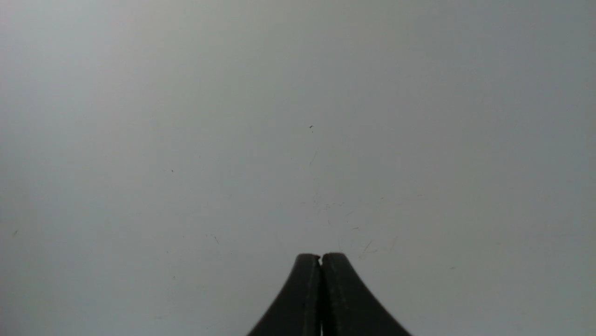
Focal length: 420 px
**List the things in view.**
dark gripper fingers, pale grey surface, small marks

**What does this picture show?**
The tips of a dark gripper point at a plain, pale grey surface with a few small specks and scratches.

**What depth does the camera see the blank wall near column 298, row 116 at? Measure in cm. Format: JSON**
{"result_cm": 63.2}

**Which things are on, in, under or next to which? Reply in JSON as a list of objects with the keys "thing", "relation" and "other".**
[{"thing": "small dark marks", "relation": "on", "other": "pale grey surface"}, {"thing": "left gripper finger", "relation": "next to", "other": "right gripper finger"}]

